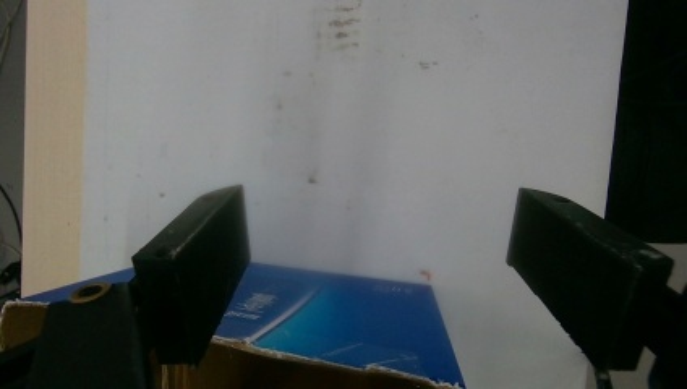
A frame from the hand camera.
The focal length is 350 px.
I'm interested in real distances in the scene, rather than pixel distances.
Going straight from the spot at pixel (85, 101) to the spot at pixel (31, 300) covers 0.245m.
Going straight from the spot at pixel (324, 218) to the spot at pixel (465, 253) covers 0.131m.
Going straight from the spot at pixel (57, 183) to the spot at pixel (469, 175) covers 0.418m.
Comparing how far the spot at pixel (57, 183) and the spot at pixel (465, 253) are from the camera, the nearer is the spot at pixel (465, 253).
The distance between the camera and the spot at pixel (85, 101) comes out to 0.360m.
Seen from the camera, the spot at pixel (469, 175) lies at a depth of 0.310m.
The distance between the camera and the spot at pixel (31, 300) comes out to 0.195m.
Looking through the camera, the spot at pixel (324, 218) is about 0.329m away.
